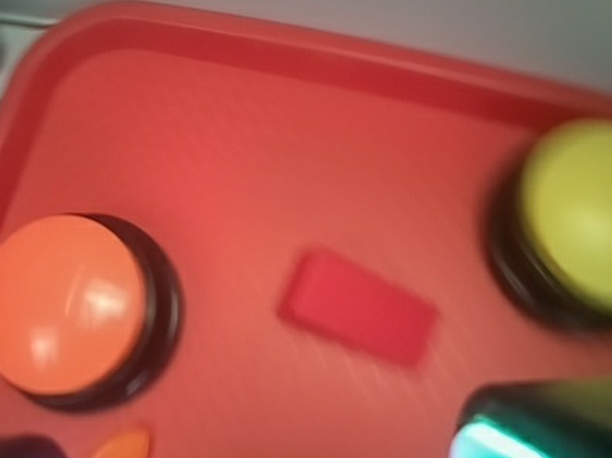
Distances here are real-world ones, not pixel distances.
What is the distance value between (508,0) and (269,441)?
201 mm

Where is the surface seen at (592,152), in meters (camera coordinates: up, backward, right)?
(0.029, -0.198, 0.109)

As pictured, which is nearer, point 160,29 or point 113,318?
point 113,318

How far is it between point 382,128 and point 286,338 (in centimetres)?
10.5

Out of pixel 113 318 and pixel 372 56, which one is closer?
pixel 113 318

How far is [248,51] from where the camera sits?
245 millimetres

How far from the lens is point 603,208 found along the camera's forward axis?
190 mm

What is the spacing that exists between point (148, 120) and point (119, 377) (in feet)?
0.404

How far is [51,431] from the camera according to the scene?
20.0 cm

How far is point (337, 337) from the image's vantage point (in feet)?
0.650

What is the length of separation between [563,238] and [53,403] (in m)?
0.205

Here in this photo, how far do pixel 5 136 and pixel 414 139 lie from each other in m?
0.192

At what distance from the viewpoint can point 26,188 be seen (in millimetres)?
235

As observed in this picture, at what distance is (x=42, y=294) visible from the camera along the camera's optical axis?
0.603 ft

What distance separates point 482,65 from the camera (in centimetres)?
23.6

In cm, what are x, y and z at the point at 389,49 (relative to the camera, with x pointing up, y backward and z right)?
(8.1, -23.9, 3.8)

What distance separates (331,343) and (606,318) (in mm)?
107

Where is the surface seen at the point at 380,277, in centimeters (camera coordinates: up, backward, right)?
(-2.1, -21.8, 3.2)

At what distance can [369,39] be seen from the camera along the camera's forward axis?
24.2 cm

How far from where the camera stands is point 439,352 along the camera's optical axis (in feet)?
0.683
